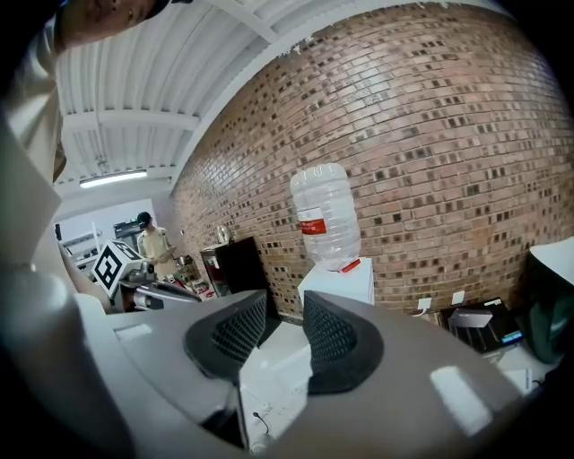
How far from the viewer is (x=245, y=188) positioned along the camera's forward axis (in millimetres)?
1204

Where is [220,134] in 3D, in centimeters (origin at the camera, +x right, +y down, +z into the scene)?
(-69.2, -99.3, 123.7)

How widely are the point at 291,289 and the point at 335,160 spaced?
1.111 m

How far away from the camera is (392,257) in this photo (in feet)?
2.195

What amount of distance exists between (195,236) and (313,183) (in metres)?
2.561

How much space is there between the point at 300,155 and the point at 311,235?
59.6 centimetres

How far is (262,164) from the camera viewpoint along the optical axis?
103.1 cm

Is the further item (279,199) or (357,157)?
(279,199)

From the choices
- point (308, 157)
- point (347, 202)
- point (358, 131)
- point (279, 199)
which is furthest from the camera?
point (279, 199)

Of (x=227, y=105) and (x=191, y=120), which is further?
(x=191, y=120)

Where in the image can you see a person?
(153, 239)

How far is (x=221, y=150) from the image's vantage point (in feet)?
4.174

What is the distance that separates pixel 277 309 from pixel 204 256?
0.952 metres

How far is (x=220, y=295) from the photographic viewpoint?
1166 millimetres

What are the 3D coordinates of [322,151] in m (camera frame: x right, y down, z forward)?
(0.238, -0.456, 0.757)

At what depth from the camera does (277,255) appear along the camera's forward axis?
3.873ft

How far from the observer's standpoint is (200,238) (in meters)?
2.125

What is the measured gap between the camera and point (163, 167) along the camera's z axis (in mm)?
2275
